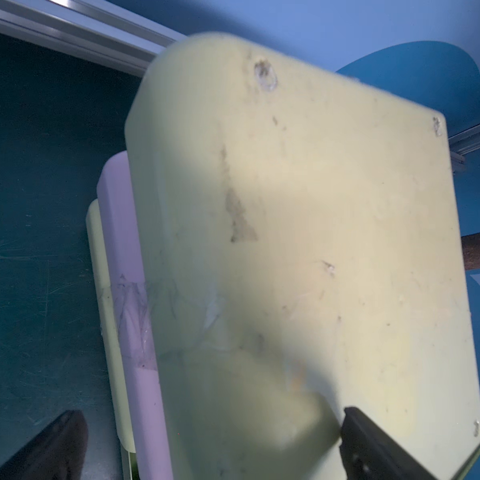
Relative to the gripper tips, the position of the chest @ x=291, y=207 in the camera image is higher.
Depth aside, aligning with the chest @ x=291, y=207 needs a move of 1 inch right and 2 inches up.
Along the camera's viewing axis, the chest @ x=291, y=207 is 4 inches out.
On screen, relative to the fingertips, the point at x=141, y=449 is lower.
